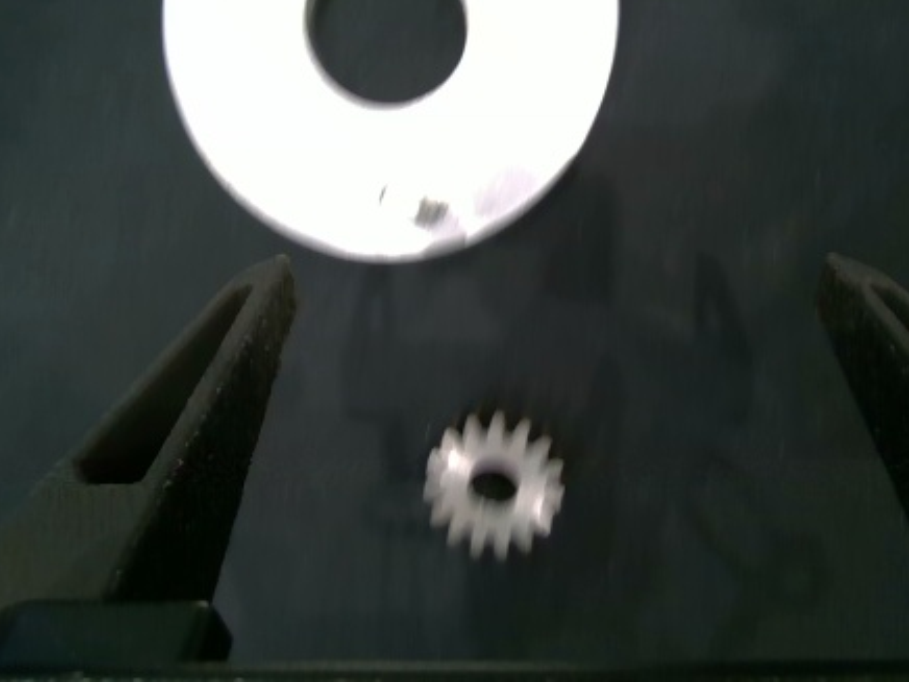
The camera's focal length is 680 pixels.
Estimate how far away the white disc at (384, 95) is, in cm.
20.5
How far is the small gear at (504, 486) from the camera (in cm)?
21.5
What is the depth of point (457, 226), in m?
0.21
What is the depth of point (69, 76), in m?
0.22
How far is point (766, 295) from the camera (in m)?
0.21
